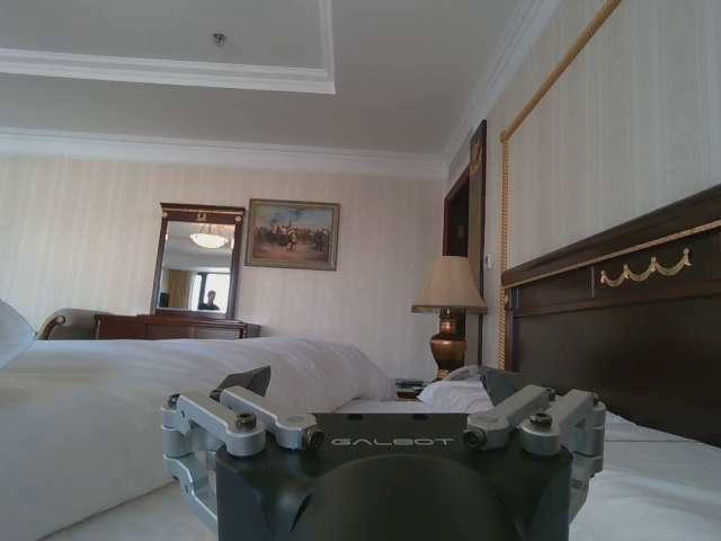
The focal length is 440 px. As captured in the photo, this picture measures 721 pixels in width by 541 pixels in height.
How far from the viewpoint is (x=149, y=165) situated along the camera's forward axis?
12.846 feet

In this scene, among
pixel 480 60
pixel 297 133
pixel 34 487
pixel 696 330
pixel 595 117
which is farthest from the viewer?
pixel 297 133

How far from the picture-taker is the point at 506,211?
7.564 feet

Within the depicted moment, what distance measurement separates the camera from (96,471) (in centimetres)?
57.7

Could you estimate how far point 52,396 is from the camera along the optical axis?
0.609m

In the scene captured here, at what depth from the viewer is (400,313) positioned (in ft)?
12.390

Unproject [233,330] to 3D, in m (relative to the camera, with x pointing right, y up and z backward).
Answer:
(-0.903, -0.427, -3.274)

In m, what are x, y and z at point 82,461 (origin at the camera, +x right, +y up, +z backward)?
(-0.352, -0.243, -0.564)

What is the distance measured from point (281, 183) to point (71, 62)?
1703mm

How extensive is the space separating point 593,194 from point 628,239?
36.1cm

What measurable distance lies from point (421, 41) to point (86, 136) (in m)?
3.116

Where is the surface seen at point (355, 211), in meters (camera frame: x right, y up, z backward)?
(-0.001, 0.545, -3.893)

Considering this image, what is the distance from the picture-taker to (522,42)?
220.2cm

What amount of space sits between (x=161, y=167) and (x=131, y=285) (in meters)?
1.079

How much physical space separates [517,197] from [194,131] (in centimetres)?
277.9

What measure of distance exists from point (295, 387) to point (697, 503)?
861 mm

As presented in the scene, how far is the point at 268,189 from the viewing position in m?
3.906

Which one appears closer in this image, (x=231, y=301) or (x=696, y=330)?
(x=696, y=330)

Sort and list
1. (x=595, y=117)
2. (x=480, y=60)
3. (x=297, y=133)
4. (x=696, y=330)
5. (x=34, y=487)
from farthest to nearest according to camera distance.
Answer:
(x=297, y=133) → (x=480, y=60) → (x=595, y=117) → (x=696, y=330) → (x=34, y=487)

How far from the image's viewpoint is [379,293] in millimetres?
3797

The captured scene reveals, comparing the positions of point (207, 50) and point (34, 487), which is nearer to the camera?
point (34, 487)

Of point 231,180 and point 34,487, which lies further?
point 231,180

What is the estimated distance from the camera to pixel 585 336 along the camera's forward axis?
4.566 ft
